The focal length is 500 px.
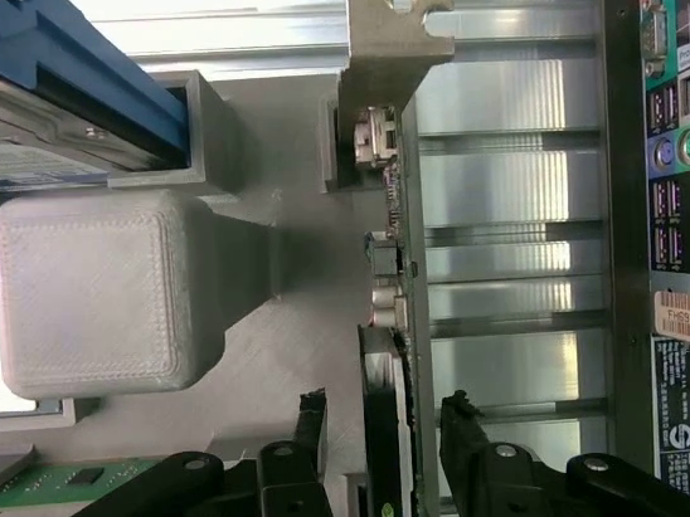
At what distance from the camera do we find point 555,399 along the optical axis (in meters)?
0.22

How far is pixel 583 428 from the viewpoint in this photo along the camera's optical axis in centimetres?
21.5

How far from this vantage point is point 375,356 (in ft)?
0.45

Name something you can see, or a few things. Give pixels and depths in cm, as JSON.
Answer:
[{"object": "gpu", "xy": [392, 328], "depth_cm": 13.9}]

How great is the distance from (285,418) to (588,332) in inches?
5.41

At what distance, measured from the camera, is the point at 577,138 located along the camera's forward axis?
212mm

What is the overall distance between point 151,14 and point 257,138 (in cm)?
7.2

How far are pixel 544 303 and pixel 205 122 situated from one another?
15.7 centimetres

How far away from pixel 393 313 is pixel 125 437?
0.464ft

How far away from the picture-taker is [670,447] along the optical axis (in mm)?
199

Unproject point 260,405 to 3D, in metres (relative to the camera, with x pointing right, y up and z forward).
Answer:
(-0.036, -0.062, 0.211)

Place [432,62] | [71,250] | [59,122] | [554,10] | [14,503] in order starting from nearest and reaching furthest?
[71,250]
[432,62]
[59,122]
[14,503]
[554,10]

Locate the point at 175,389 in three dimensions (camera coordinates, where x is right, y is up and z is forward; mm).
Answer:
(-24, -18, 70)

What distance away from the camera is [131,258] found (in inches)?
2.64

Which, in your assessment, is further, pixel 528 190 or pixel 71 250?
pixel 528 190

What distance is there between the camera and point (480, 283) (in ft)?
0.70

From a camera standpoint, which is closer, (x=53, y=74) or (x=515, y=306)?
(x=53, y=74)

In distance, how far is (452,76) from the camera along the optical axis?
21.1cm
